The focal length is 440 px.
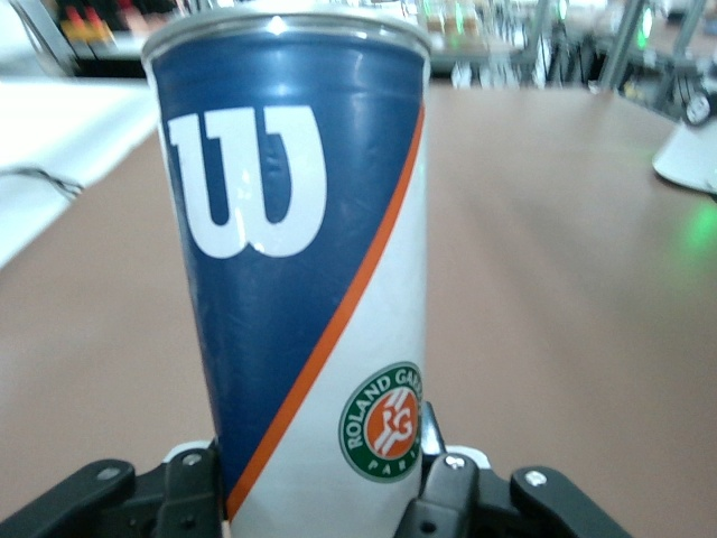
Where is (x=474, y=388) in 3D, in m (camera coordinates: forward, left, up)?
(0.373, -0.097, -0.098)

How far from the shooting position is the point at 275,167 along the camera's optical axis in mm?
84

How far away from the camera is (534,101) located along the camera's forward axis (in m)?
1.163

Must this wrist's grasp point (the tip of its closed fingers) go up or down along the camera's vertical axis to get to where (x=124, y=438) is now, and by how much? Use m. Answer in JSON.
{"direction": "down", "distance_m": 0.064}

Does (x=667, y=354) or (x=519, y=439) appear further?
(x=667, y=354)

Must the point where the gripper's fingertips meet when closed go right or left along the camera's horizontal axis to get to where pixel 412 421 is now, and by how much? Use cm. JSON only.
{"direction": "right", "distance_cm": 2.3}

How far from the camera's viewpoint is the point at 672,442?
33.4 centimetres

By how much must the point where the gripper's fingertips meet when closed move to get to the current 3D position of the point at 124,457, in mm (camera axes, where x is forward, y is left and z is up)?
(152, 164, -73)

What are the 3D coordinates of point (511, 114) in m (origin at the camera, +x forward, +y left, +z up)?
(1.050, -0.363, 0.386)

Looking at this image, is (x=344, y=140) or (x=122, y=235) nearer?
(x=344, y=140)

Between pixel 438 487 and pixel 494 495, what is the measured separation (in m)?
0.016

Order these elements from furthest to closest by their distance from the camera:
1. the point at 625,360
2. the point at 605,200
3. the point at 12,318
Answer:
the point at 605,200 > the point at 12,318 > the point at 625,360

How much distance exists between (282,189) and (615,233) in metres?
0.631

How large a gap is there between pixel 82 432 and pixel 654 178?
2.916 feet

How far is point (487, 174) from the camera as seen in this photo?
75.3 cm

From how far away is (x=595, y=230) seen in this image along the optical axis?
60.2 cm

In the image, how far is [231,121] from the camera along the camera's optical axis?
0.083 metres

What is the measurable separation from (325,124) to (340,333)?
42mm

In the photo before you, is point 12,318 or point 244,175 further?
point 12,318

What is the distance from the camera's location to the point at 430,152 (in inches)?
32.60

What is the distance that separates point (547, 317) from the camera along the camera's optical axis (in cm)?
45.1

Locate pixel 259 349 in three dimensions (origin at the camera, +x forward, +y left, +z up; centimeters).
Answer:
(9.3, 2.2, -1.6)

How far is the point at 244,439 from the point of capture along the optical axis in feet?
0.332

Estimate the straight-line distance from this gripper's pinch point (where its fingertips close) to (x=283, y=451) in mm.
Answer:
70

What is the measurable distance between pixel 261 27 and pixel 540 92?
136.9 cm

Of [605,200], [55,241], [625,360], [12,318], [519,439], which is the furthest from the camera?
[605,200]

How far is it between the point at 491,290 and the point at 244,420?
42.2 cm
